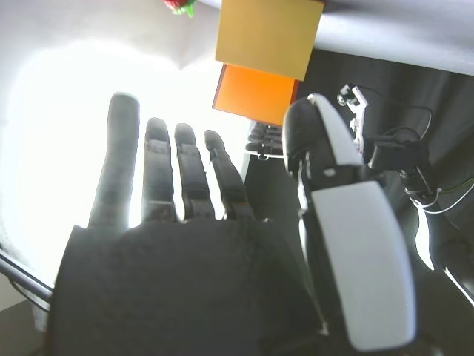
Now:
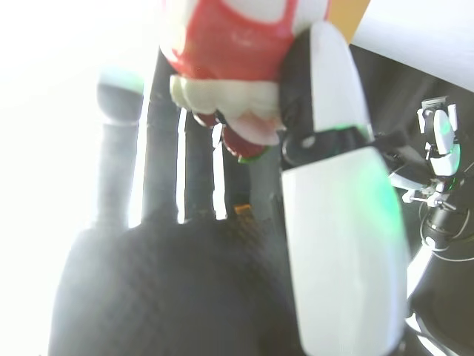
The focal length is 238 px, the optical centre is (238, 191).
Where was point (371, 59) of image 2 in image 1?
[388, 65]
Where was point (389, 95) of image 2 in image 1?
[410, 93]
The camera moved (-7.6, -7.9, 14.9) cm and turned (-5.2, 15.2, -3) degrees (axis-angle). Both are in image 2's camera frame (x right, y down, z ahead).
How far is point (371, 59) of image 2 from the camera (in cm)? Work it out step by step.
Match in image 1: (388, 65)
Lens distortion: too large to triangulate
Depth ≈ 64.5 cm
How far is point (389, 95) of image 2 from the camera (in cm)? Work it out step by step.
Match in image 1: (410, 93)
Lens distortion: too large to triangulate
Depth ≈ 66.2 cm
